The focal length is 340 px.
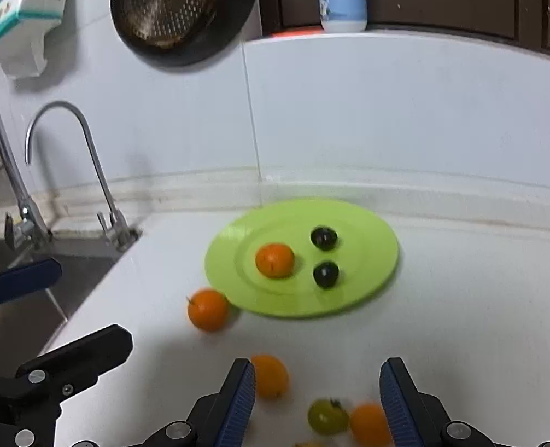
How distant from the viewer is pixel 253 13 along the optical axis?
1.306ft

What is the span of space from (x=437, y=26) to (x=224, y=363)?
1.583 feet

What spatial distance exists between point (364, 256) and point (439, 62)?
0.837 ft

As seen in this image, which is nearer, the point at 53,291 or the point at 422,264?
the point at 422,264

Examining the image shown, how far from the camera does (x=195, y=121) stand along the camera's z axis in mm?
476

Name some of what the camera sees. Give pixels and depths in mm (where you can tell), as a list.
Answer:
- white counter (504, 365): 220 mm
- steel sink (12, 299)
- round lime-green plastic plate (370, 283): 312 mm

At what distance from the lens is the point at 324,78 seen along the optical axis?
39.5cm

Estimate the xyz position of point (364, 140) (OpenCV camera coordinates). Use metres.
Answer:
(0.113, -0.111, 0.422)

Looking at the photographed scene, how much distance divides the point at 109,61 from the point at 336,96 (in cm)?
36.3

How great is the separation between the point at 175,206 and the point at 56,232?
12.07 inches

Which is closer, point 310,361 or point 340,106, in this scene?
point 310,361

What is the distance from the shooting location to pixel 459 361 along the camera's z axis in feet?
0.772

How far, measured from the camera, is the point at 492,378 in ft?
0.697

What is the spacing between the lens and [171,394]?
252mm

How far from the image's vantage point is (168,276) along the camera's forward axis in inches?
15.72

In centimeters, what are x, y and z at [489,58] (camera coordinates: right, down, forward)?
(24.5, -21.2, 31.2)

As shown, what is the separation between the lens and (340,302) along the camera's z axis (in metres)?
0.294

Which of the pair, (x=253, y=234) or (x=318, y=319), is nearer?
(x=318, y=319)
